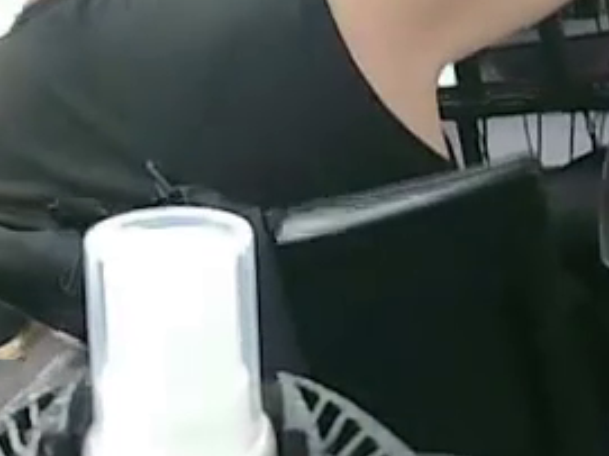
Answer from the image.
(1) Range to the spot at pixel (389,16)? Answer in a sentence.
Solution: The depth is 63.7 cm.
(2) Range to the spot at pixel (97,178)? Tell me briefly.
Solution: Somewhere near 64.9 cm.
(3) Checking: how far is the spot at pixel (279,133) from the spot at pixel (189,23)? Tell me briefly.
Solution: Estimated: 8.7 cm.
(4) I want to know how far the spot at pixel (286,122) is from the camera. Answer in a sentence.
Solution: I'd say 63.7 cm.
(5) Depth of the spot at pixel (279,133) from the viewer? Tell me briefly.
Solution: Around 63.9 cm.
